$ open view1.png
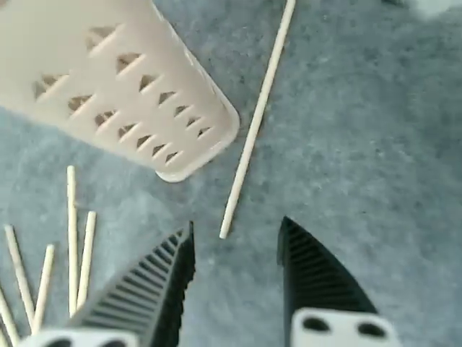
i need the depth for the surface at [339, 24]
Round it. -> 19 cm
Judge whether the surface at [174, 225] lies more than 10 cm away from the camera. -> Yes
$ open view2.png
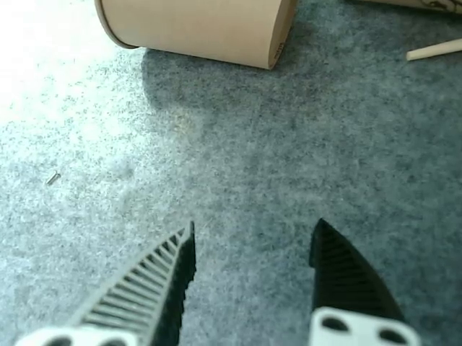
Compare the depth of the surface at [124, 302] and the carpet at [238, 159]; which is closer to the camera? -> The surface at [124, 302]
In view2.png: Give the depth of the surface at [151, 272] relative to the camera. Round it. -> 10 cm
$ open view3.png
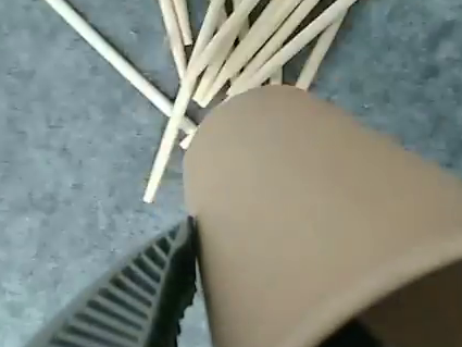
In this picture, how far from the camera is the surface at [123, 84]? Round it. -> 22 cm
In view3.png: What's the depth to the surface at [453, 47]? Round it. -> 19 cm
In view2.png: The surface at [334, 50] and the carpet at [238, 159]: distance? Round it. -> 7 cm
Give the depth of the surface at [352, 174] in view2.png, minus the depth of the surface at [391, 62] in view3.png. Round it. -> -5 cm
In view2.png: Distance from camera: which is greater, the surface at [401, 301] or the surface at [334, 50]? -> The surface at [334, 50]
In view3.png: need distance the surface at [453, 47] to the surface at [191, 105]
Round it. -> 11 cm
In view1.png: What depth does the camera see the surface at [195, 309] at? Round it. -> 19 cm
